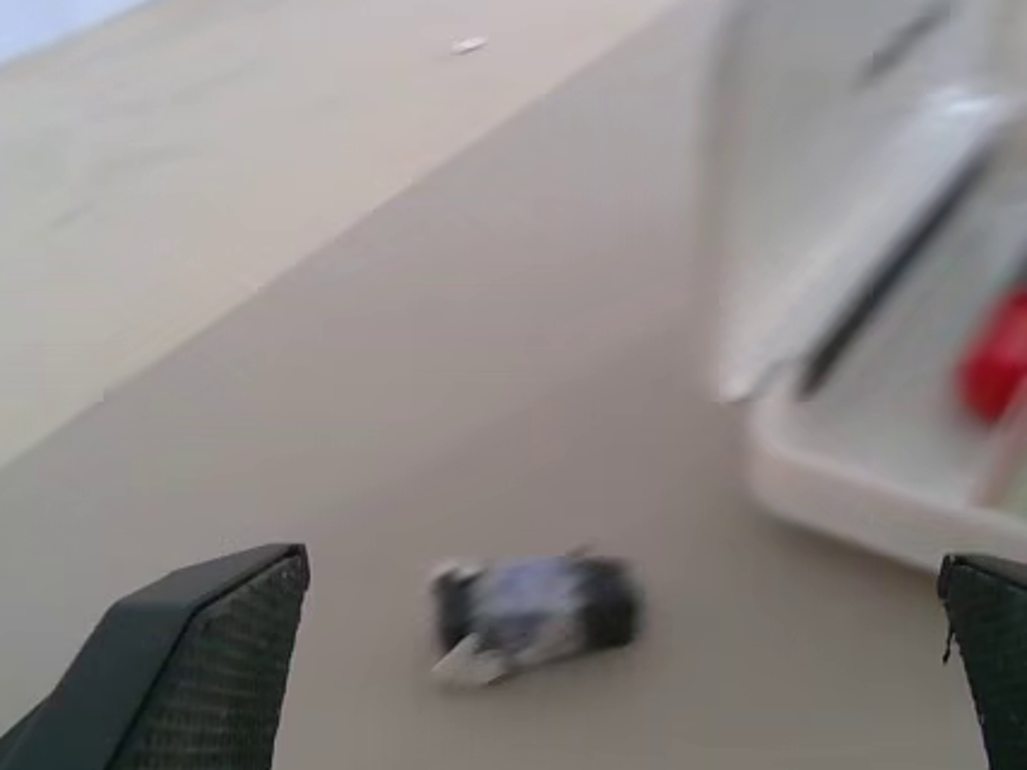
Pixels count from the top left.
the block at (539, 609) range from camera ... 7.2 inches
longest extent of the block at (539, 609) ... 1.6 inches
